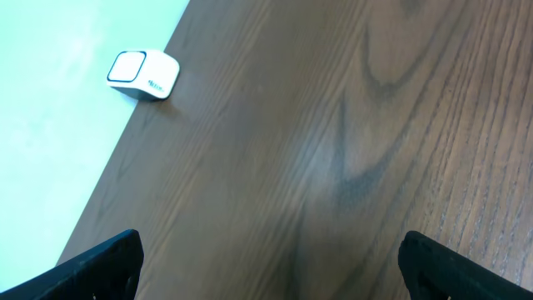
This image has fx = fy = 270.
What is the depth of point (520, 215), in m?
0.159
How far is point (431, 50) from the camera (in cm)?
23.3
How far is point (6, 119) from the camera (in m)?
0.484
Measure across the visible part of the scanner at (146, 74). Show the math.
Actual size: about 12.9 cm
Opposite edges: (116, 59), (172, 87)
Size in the image = sqrt((172 - 116)^2 + (87 - 59)^2) = 63 px
